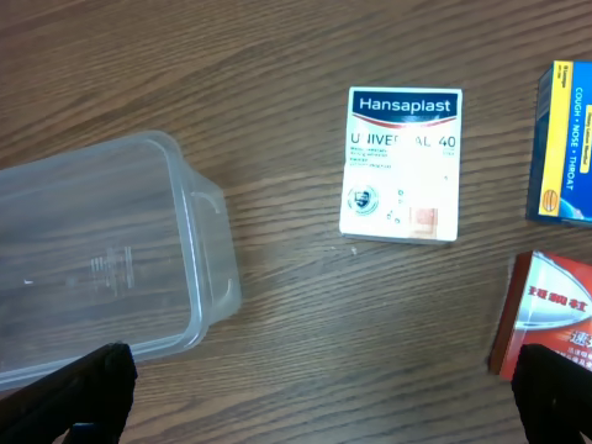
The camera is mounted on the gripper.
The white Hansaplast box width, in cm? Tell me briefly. My estimate is 7.8cm.
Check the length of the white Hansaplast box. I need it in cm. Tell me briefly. It's about 10.9cm long.
